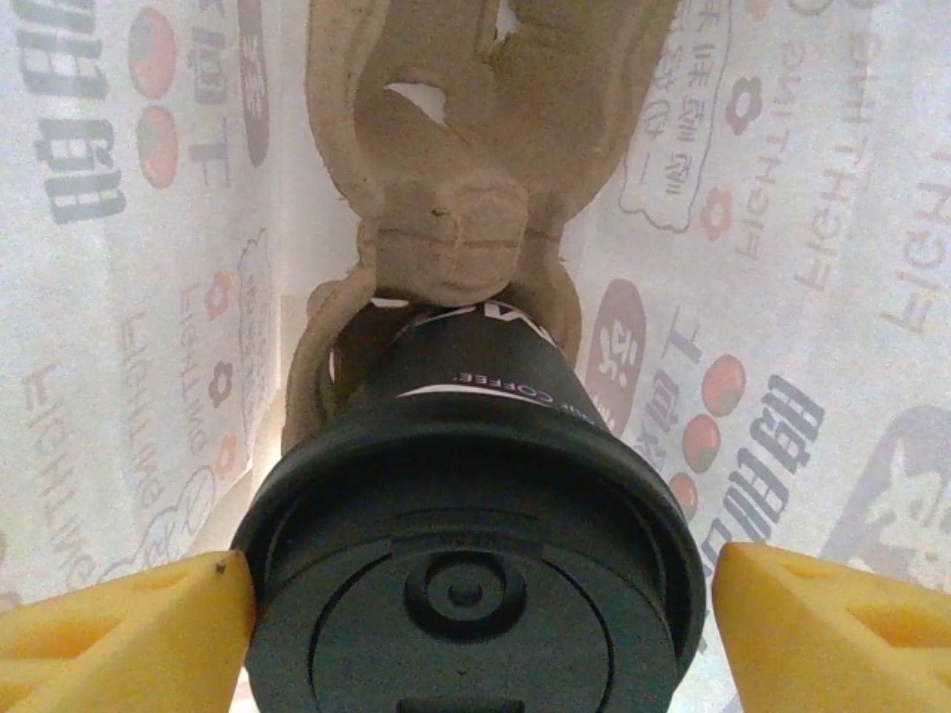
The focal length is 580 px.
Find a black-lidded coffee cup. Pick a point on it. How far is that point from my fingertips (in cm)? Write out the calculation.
Where the fingertips would meet: pixel (484, 576), depth ~ 9.3 cm
Black-lidded coffee cup: pixel (464, 550), depth ~ 7.4 cm
Forward = object depth - fingertip depth = 7.4 - 9.3 = -1.9 cm
Right of the fingertips ~ -0.3 cm
Down from the fingertips ~ -1.1 cm
Straight-line distance = sqrt(forward**2 + right**2 + down**2) = sqrt((-1.9)**2 + (-0.3)**2 + (-1.1)**2) = 2.2 cm
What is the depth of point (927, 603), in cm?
7.0
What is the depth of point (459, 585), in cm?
7.9
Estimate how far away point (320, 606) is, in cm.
7.9
